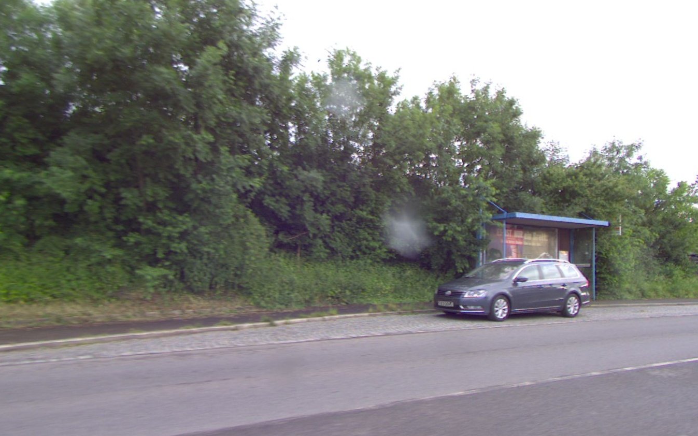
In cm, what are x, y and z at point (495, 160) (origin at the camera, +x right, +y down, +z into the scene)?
(521, -195, 1921)

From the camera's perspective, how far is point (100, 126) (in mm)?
12697

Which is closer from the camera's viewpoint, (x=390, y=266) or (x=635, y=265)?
(x=390, y=266)

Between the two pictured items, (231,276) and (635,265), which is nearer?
(231,276)

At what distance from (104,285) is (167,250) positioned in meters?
1.72

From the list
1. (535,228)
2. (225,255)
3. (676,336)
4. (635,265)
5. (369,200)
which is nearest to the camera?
(676,336)

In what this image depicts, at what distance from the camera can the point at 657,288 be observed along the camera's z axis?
900 inches

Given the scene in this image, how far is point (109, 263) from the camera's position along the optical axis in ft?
37.8

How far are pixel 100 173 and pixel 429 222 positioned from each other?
1078cm

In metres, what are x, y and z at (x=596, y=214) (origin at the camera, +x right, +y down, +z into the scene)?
(8.94, -0.08, 19.61)

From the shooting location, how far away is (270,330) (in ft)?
29.8

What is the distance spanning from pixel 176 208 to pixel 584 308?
11.3 metres

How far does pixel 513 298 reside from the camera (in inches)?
506

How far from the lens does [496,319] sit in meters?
11.8

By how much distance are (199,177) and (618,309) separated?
11.9 m

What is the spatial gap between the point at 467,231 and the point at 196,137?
1055 cm

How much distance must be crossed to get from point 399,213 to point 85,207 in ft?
35.1

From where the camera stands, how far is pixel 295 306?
493 inches

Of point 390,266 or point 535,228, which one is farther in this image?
point 535,228

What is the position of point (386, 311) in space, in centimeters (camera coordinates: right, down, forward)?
(90, 221, 1244)

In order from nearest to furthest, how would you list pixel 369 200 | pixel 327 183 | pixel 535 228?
pixel 327 183 → pixel 369 200 → pixel 535 228

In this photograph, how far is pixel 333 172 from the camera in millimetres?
16616

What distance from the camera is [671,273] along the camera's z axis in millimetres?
25874
